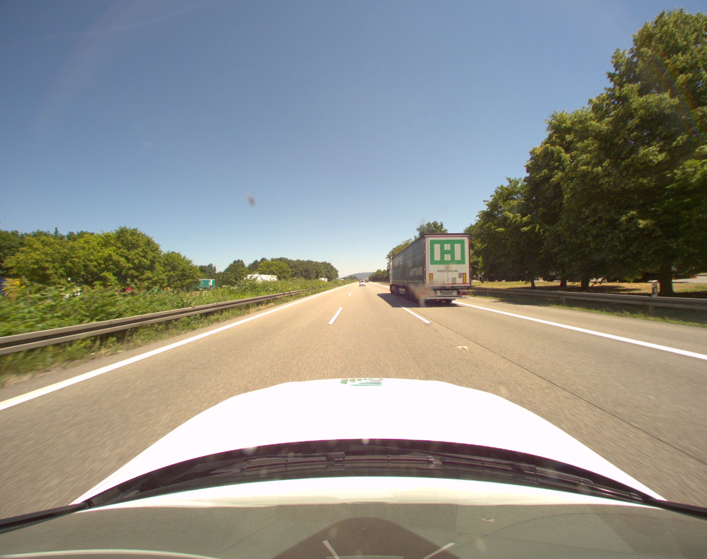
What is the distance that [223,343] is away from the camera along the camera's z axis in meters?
6.78

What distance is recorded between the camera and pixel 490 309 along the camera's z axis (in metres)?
12.9

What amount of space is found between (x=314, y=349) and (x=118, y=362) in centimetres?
388

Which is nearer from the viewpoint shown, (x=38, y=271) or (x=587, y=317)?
(x=587, y=317)

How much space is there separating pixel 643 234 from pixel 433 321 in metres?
13.5

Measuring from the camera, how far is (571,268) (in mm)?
17803

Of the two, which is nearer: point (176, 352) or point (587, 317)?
point (176, 352)

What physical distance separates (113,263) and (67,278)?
195 inches

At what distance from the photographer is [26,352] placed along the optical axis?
16.0 feet

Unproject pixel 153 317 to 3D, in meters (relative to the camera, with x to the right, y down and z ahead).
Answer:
(-6.15, 1.19, 7.96)

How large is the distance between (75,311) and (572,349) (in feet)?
39.2

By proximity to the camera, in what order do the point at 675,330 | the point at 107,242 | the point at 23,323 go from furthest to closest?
the point at 107,242
the point at 675,330
the point at 23,323

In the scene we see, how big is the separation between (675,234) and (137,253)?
4988cm

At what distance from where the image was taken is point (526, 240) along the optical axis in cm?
2170

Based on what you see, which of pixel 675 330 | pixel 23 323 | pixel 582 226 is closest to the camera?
pixel 23 323

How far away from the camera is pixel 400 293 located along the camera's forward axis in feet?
78.7

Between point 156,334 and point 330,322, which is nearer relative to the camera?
point 156,334

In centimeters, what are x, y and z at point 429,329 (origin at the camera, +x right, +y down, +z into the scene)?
(218, 155, 812)

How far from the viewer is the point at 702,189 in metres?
12.7

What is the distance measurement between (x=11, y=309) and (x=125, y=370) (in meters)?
3.50

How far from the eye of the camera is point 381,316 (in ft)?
36.9

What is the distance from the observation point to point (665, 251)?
1272cm

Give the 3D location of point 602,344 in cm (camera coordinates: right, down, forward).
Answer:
(539, 145, 584)
